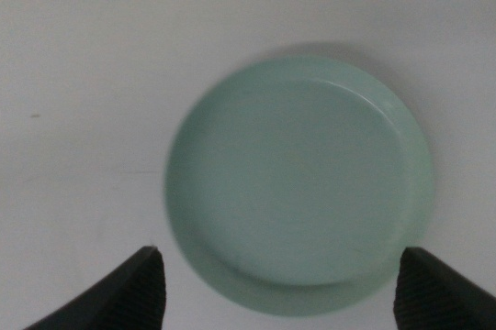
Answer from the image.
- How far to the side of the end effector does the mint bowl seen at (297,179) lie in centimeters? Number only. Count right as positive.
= 2.1
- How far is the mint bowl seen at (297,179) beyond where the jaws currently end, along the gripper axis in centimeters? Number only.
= 17.7
